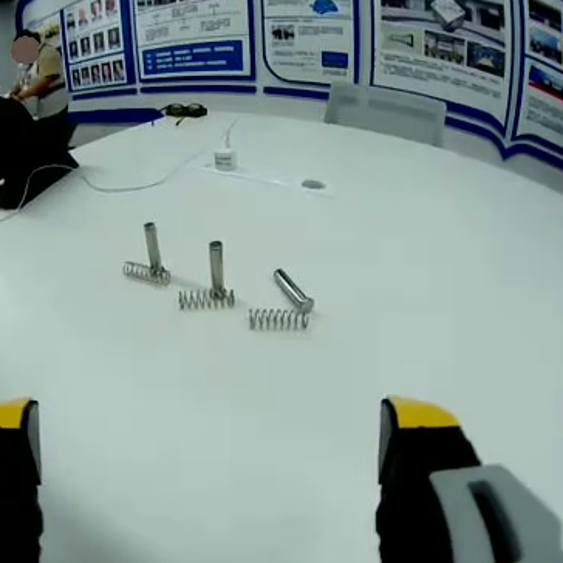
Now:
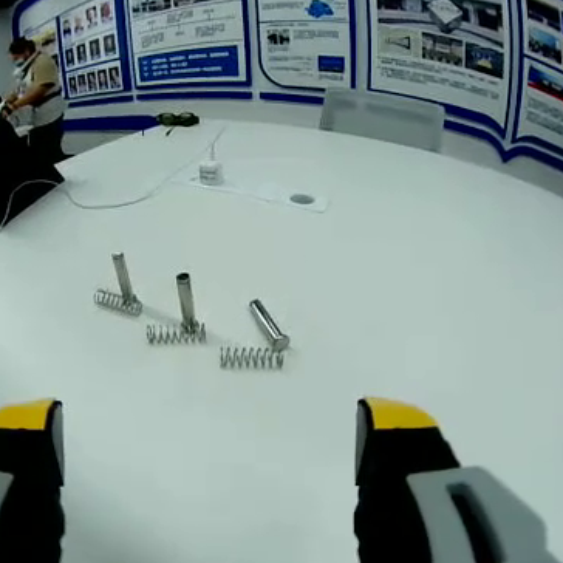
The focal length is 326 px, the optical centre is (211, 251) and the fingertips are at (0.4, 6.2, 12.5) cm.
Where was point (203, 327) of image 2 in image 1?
[232, 293]
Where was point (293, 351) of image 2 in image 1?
[317, 316]
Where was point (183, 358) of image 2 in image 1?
[212, 320]
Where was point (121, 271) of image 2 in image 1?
[151, 241]
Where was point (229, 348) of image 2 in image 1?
[258, 310]
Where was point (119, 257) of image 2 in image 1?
[150, 226]
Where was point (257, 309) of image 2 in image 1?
[281, 277]
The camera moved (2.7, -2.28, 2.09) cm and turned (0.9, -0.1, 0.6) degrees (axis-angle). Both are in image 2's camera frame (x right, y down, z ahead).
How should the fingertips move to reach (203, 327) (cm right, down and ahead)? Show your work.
Same point in image 1: (232, 293)
Lens distortion: small
With the camera's turn undone = (232, 293) rotated by (-0.9, 0.1, -0.6) degrees = (233, 298)
Disparity in x = 233 - 203 = 30 px
Pixels from centre = 233 - 211 = 22 px
Depth = (focal length · move right - pixels from centre · move ahead) / disparity = (326 · 2.7 - 22 · 2.09) / 30 = (880.2 - 45.98) / 30 = 834.22 / 30 = 27.8 cm
Right of the camera = (x - centre x) · depth / focal length = (203 - 211) · 27.8 / 326 = -0.7 cm
Down from the camera = (y - centre y) · depth / focal length = (327 - 251) · 27.8 / 326 = 6.5 cm
From the fingertips = (right, down, depth) - fingertips = (-0.7, 6.5, 27.8) - (0.4, 6.2, 12.5) = (-1.1, 0.3, 15.3) cm
Between the fingers? no
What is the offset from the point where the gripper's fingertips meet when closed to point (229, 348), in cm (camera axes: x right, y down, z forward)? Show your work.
Same point in image 1: (258, 310)
Lens distortion: too large to triangulate
Depth ≈ 25.9 cm
Right of the camera ≈ 1.5 cm
Down from the camera ≈ 8.0 cm
From the fingertips = (right, down, depth) - fingertips = (1.5, 8.0, 25.9) - (0.4, 6.2, 12.5) = (1.1, 1.8, 13.4) cm
Between the fingers? no
